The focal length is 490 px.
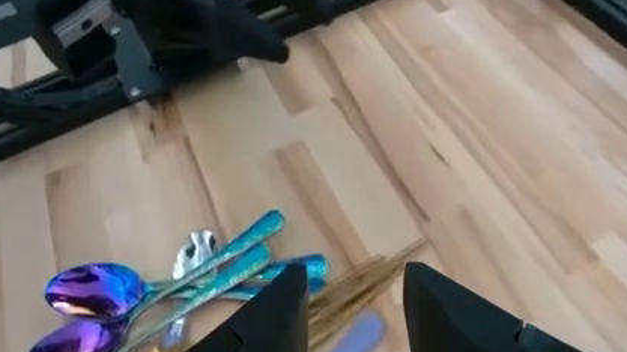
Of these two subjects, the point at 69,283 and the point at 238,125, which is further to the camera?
the point at 238,125

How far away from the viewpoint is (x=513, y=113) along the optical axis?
413 mm

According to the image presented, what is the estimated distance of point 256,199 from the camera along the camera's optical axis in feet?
1.322

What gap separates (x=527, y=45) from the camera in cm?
45.5

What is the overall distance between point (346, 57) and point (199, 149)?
0.552 ft

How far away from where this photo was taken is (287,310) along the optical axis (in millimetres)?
78

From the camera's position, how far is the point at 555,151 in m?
0.385

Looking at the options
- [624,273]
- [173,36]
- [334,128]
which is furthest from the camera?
[334,128]

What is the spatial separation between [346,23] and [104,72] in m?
0.251

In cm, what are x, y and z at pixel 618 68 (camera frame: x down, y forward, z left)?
(-9.3, 42.3, -26.5)

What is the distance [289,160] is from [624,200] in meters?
0.259

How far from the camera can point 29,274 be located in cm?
39.6

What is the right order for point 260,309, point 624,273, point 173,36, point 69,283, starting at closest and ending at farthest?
point 260,309 < point 173,36 < point 624,273 < point 69,283

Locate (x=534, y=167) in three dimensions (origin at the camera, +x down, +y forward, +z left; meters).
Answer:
(-0.006, 0.379, -0.172)

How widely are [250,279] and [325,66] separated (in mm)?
226

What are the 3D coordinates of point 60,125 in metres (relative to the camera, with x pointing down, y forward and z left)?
(-0.049, 0.479, 0.246)

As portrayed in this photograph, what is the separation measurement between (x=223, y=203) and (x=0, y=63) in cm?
36.6

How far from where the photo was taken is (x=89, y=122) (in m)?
0.488

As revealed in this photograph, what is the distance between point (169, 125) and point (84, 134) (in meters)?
0.088

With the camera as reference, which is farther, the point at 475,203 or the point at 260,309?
the point at 475,203

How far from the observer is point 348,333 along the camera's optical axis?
0.325 metres

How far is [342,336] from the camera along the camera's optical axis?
32.6 centimetres

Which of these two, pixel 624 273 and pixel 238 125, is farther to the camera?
pixel 238 125
